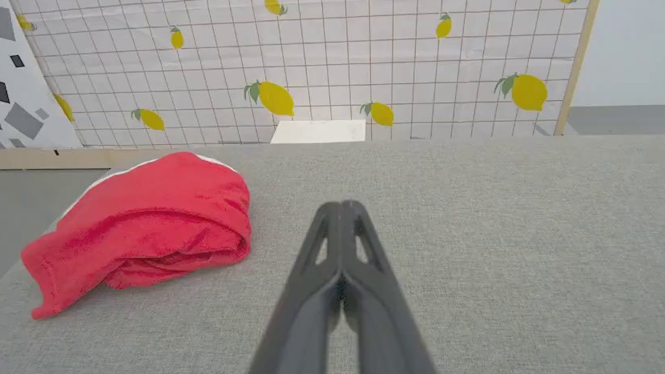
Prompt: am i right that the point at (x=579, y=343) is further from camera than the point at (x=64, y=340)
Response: no

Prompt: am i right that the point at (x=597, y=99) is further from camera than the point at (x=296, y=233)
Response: yes

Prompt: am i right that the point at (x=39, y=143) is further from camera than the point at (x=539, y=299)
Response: yes

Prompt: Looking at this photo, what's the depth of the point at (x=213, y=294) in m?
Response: approx. 0.278m

